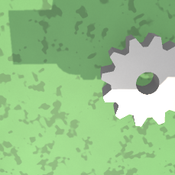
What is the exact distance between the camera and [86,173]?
8.44 inches

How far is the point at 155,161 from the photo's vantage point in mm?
211

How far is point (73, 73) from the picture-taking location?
0.194 meters

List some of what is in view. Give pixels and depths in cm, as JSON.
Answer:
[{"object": "gear", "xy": [154, 91], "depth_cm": 17.7}]

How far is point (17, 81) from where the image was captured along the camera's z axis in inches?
7.71

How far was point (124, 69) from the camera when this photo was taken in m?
0.173

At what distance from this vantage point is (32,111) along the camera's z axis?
0.201 meters

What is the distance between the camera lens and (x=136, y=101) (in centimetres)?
17.8

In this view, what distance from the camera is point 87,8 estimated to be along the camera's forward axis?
18.3 cm
